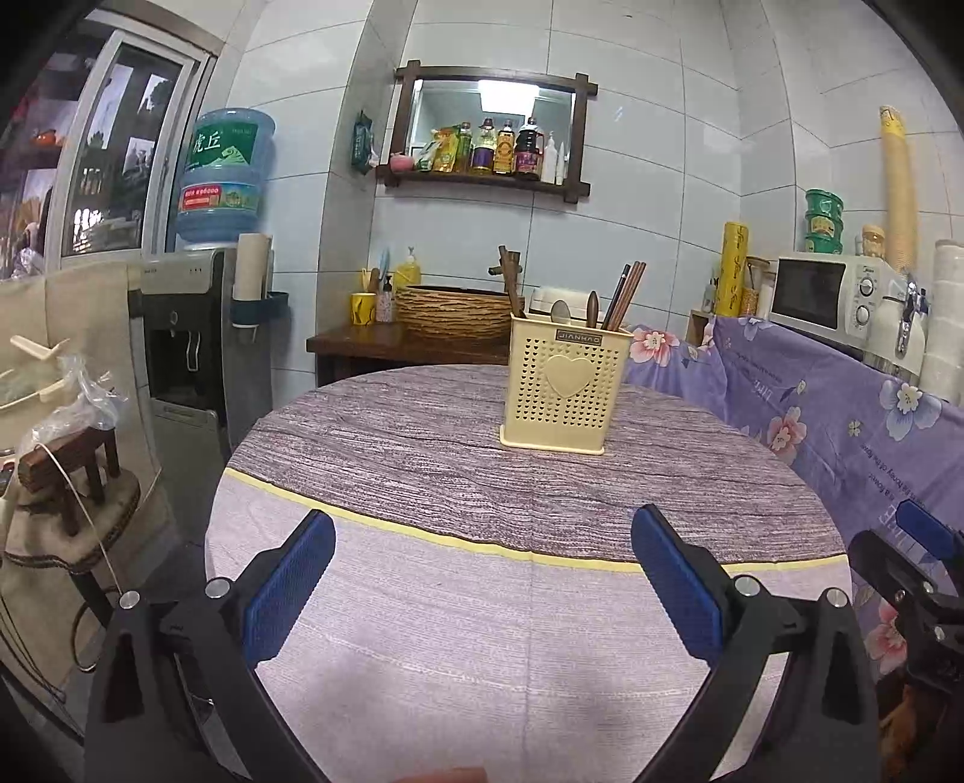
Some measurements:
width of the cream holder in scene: 13 cm
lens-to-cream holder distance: 42 cm
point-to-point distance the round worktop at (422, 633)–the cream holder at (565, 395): 31 cm
